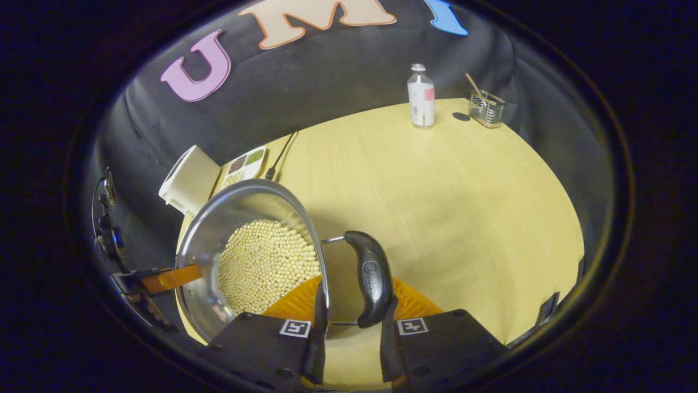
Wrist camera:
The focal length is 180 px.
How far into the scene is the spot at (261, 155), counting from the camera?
0.452 metres

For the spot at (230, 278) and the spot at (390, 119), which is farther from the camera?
The spot at (390, 119)

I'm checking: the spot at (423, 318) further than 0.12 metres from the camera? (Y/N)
N

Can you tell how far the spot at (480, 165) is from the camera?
0.284 metres

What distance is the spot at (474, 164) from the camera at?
0.288 metres

